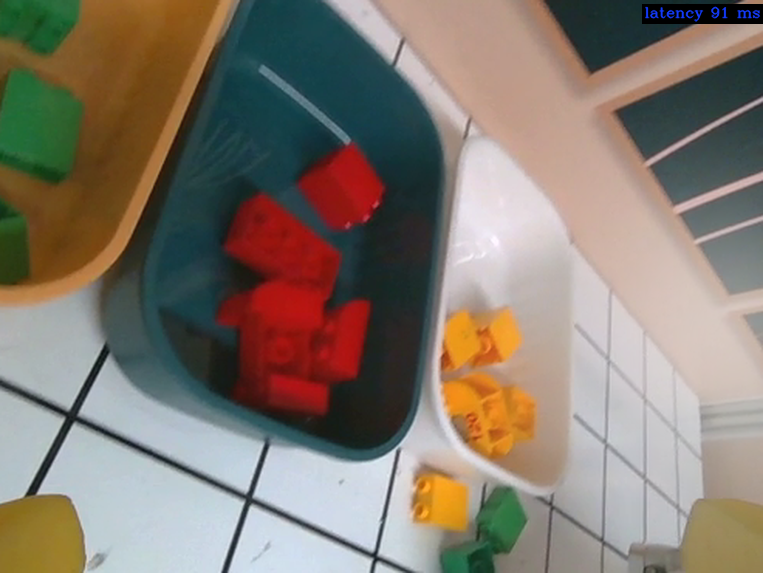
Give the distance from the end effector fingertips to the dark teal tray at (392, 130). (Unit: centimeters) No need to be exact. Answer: roughly 35 cm
